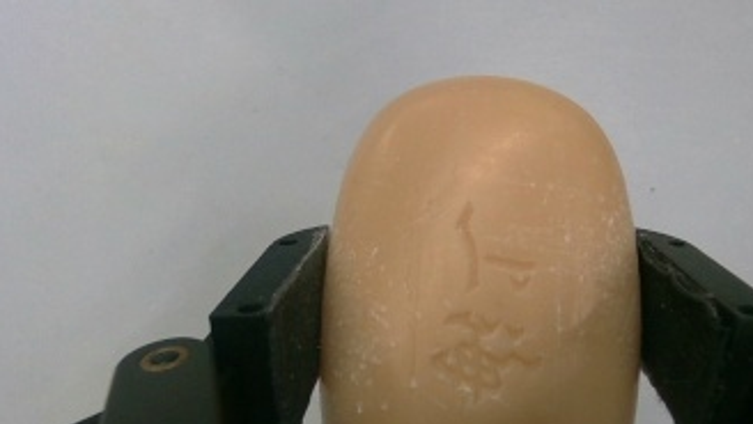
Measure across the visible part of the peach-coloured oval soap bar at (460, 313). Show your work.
True size ≈ 5.9 cm
Opposite edges: (324, 313), (639, 313)
Size in the image = 639 - 324 = 315 px
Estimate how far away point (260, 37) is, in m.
0.190
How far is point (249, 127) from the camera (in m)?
0.180
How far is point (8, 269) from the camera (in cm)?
16.3
